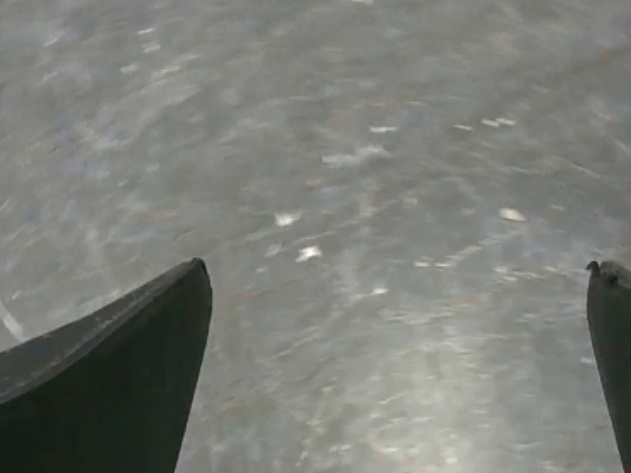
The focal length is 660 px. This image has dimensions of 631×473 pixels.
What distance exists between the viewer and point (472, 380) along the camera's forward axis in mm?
309

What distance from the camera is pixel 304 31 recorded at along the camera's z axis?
0.374 meters

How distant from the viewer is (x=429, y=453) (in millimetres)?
317

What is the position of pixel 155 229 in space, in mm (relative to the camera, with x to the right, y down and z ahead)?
(-95, -5, 417)

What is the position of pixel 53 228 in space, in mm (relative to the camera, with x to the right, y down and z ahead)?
(-171, -6, 461)

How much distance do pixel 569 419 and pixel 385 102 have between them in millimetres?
180

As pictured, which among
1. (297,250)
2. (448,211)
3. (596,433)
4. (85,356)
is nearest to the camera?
(85,356)

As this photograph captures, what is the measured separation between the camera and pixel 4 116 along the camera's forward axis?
0.498 meters

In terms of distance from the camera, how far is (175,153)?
1.359 feet

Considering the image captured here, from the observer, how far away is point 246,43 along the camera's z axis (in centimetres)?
39.5

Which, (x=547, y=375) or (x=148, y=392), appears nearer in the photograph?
(x=148, y=392)

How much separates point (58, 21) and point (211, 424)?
298 mm

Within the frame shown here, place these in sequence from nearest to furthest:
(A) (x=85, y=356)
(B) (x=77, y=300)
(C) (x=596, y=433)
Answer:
(A) (x=85, y=356), (C) (x=596, y=433), (B) (x=77, y=300)

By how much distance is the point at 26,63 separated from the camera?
19.37 inches

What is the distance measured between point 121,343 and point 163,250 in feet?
1.014

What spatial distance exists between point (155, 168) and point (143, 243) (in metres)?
0.046

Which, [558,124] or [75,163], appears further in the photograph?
[75,163]

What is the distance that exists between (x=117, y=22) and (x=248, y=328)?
0.739 feet

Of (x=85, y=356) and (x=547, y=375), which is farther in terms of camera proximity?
(x=547, y=375)

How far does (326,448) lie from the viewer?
0.345 meters

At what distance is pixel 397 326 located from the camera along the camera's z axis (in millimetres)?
330

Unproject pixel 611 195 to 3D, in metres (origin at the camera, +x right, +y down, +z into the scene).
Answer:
(0.133, -0.018, 0.282)

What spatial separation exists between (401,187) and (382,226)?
2.2 cm
